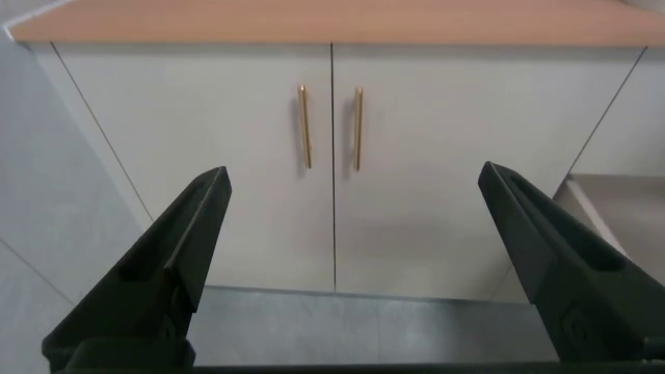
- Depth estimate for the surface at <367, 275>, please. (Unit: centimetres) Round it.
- 81 centimetres
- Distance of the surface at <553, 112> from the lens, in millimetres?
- 481 millimetres
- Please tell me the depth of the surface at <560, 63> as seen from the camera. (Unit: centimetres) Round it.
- 43 centimetres
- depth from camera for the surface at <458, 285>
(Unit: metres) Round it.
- 0.81 metres
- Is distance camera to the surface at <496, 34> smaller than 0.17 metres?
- Nope
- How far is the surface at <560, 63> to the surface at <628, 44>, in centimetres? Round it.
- 7 centimetres
